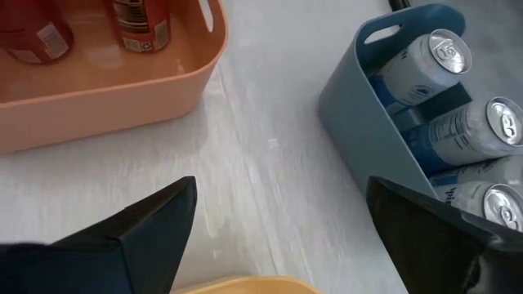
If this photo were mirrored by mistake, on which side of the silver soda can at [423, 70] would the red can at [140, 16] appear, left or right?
Right.
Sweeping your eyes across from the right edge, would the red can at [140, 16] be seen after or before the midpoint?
After.
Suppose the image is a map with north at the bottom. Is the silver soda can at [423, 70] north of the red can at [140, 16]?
Yes.
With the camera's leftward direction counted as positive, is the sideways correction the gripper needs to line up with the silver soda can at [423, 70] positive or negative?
Negative.
